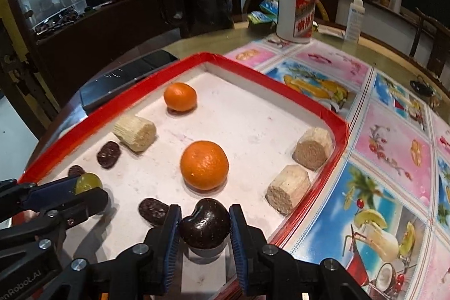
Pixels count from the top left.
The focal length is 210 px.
(1) will need to grip the small orange at pixel column 203, row 163, how wide is it
I need it in metres. Tell me briefly.
Solution: Around 0.034 metres, I'd say.
(2) For the log: distance between the green grape at pixel column 87, row 181 and the small orange at pixel column 203, row 163? I need it in metres. Answer in a sentence.
Solution: It's about 0.088 metres.
